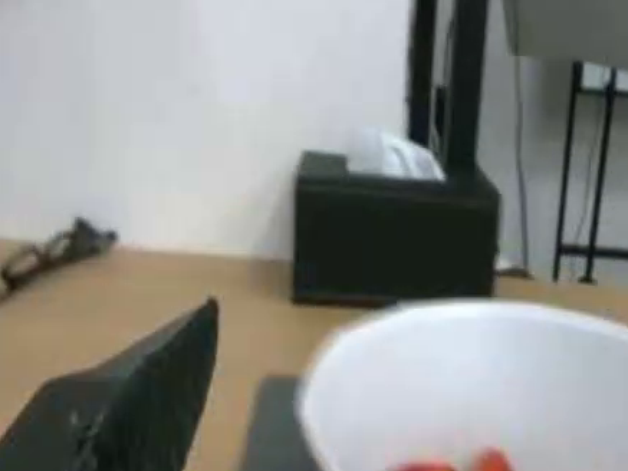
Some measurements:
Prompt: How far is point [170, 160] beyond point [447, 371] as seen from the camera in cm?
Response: approx. 40.7cm

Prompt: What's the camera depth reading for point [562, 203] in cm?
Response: approx. 281.0cm

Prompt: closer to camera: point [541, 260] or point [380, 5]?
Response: point [380, 5]

